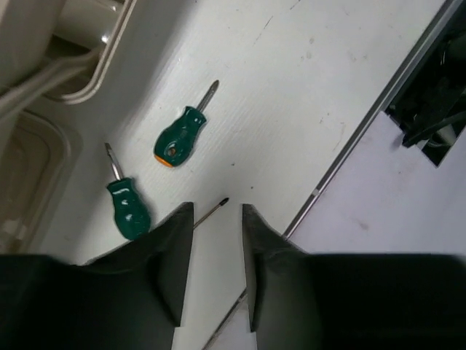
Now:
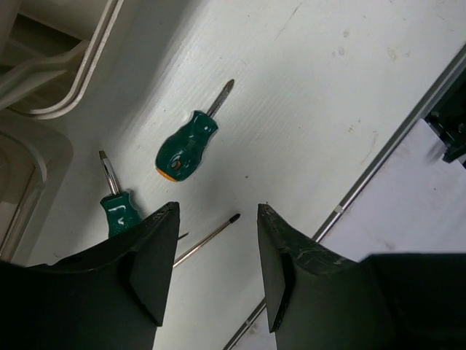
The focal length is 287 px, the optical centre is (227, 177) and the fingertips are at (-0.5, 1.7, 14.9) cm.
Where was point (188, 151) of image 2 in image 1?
[181, 139]
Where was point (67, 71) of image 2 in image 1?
[87, 68]
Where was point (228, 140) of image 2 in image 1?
[215, 132]
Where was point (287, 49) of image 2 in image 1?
[263, 54]
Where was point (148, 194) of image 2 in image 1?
[147, 181]
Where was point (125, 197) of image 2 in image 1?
[128, 182]
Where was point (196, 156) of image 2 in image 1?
[188, 144]
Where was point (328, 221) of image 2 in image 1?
[307, 203]
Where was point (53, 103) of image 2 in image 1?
[78, 90]
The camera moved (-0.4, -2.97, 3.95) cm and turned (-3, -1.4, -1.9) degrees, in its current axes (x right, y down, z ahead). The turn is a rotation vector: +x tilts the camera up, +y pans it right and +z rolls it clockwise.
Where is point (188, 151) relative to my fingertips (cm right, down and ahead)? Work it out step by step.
In image 1: (181, 139)
Lens distortion: small
Without the rotation = (181, 139) rotated by (3, 1.4, 1.9) degrees = (189, 122)
Parallax in y = 122 − 151 = -29 px
Pixels from centre = 122 − 177 = -55 px
Depth = (focal length × move down − pixels from centre × move ahead) ÷ parallax = (287 × (-2.97) − (-55) × 3.95) ÷ (-29) = (-852.39 − (-217.25)) ÷ (-29) = -635.14 ÷ (-29) = 21.9 cm
Right of the camera = (x − centre x) × depth ÷ focal length = (188 − 227) × 21.9 ÷ 287 = -3.0 cm
Down from the camera = (y − centre y) × depth ÷ focal length = (151 − 177) × 21.9 ÷ 287 = -2.0 cm
Offset = (right, down, depth) − fingertips = (-3.0, -2.0, 21.9) − (-0.5, 1.7, 14.9) = (-2.5, -3.7, 7.0) cm
Would closing now pinch that exact spot? no
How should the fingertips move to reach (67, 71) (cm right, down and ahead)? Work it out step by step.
In image 1: (87, 68)
Lens distortion: small
Without the rotation = (87, 68) rotated by (3, 1.4, 1.9) degrees = (97, 47)
Parallax in x = 97 − 67 = 30 px
Pixels from centre = 97 − 227 = -130 px
Depth = (focal length × move right − pixels from centre × move ahead) ÷ parallax = (287 × (-0.4) − (-130) × 3.95) ÷ 30 = (-114.8 − (-513.5)) ÷ 30 = 398.7 ÷ 30 = 13.3 cm
Right of the camera = (x − centre x) × depth ÷ focal length = (67 − 227) × 13.3 ÷ 287 = -7.4 cm
Down from the camera = (y − centre y) × depth ÷ focal length = (71 − 177) × 13.3 ÷ 287 = -4.9 cm
Offset = (right, down, depth) − fingertips = (-7.4, -4.9, 13.3) − (-0.5, 1.7, 14.9) = (-6.9, -6.6, -1.6) cm
Would closing now pinch that exact spot? no
